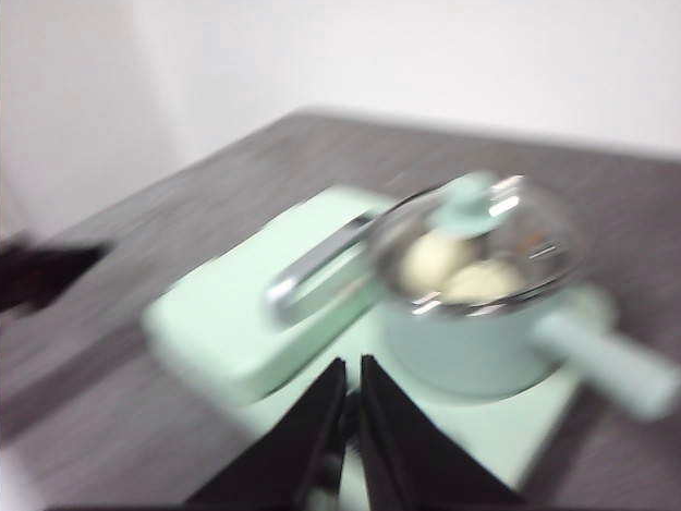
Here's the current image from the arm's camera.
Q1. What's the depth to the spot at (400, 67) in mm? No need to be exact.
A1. Depth: 897 millimeters.

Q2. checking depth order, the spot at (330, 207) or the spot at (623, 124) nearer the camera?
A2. It looks like the spot at (330, 207) is nearer.

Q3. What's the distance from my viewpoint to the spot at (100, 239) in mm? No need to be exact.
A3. It's 790 millimeters away.

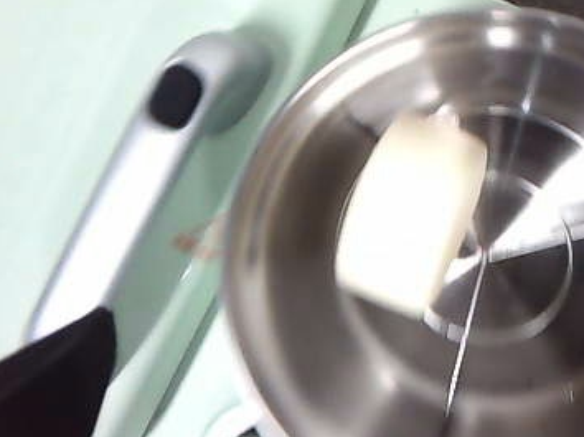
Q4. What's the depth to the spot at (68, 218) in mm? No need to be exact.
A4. Depth: 293 millimeters.

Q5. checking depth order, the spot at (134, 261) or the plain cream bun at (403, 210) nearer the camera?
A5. It looks like the plain cream bun at (403, 210) is nearer.

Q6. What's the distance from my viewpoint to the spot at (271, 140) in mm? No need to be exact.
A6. It's 211 millimeters away.

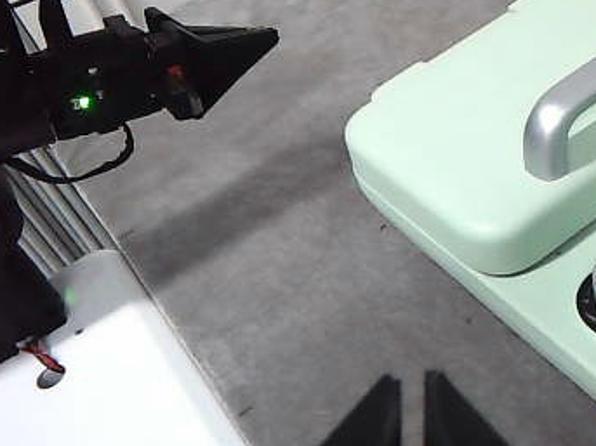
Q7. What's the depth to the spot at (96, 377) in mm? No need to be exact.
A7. Depth: 538 millimeters.

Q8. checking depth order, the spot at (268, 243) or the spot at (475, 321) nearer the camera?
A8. It looks like the spot at (475, 321) is nearer.

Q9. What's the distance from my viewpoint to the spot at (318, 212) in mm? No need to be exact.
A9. It's 577 millimeters away.

